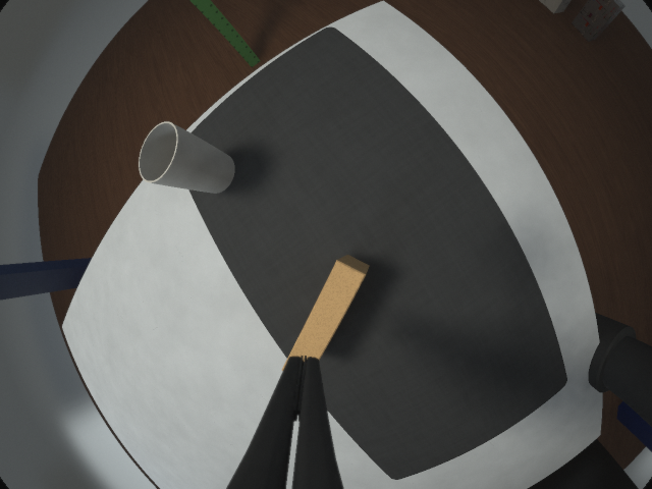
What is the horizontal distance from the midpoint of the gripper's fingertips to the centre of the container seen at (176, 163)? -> About 185 mm
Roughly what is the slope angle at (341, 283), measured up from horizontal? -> About 0°
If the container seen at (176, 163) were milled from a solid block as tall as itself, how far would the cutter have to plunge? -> About 80 mm
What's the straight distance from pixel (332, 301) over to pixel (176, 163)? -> About 152 mm
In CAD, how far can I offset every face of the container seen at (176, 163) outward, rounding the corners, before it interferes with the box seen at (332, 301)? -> About 136 mm
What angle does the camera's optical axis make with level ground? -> About 77°
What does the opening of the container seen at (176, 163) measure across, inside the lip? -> About 48 mm
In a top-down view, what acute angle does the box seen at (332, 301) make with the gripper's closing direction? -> About 66°
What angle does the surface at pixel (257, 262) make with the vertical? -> About 90°
